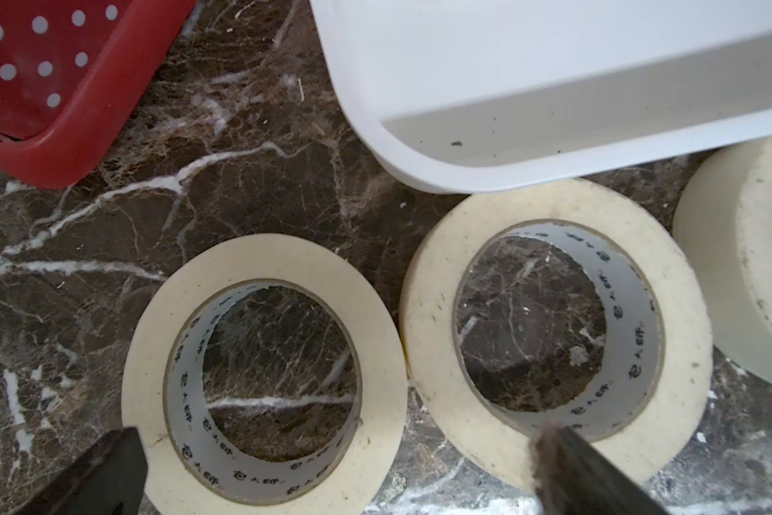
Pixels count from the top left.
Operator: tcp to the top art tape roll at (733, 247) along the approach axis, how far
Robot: The approach-axis offset between the TCP and the top art tape roll at (733, 247) is 78 mm.
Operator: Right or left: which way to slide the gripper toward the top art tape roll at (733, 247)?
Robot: From the hand's current position, the top art tape roll at (733, 247) is to the right.
